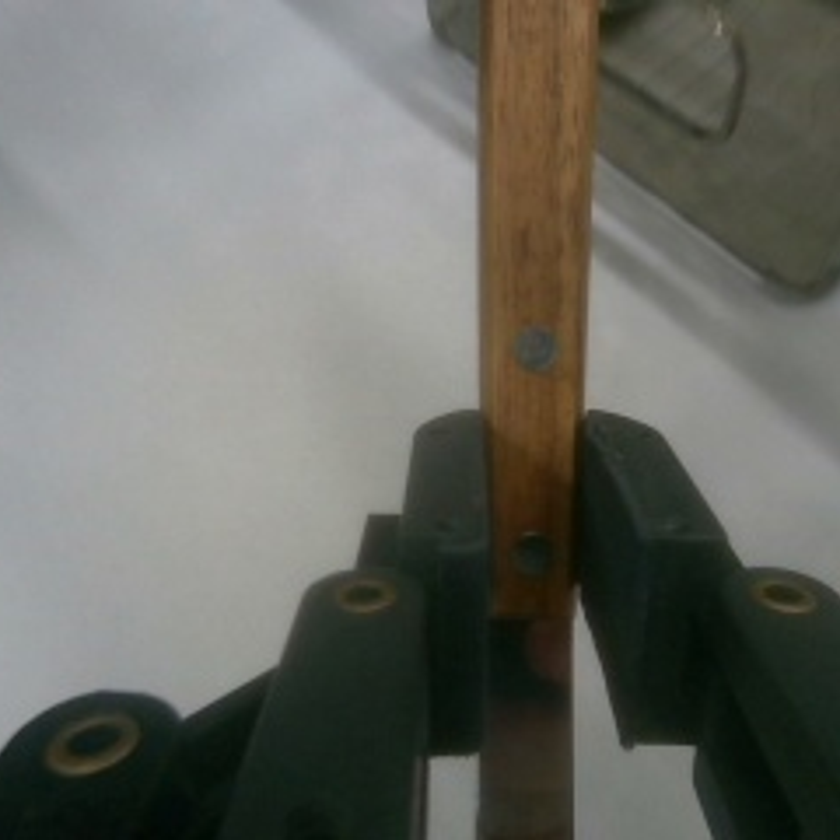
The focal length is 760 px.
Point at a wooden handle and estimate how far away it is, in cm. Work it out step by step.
Position in the image: (533, 477)
Opposite edges: (481, 309), (586, 309)
Apparent span = 586 - 481 = 105 px
Real span ~ 1.2 cm
Depth = focal length * real span / apparent span = 760 * 1.2 / 105 = 8.7 cm
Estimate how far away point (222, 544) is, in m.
0.180
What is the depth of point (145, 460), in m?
0.191
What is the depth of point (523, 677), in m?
0.089
